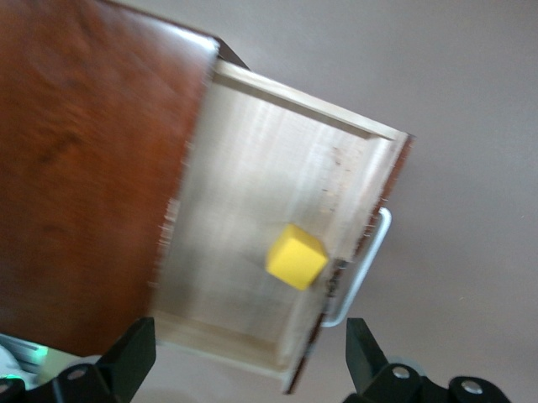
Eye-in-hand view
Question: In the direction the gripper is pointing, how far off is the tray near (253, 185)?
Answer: 224 mm

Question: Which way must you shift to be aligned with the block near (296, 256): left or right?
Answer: right

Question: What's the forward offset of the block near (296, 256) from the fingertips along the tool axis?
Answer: 190 mm

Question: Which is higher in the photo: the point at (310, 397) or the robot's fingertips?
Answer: the robot's fingertips

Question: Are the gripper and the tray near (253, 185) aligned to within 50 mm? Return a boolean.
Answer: false

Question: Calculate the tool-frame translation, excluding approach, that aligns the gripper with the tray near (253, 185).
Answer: left: 11 mm, then up: 65 mm

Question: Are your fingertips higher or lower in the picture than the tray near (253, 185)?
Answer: lower

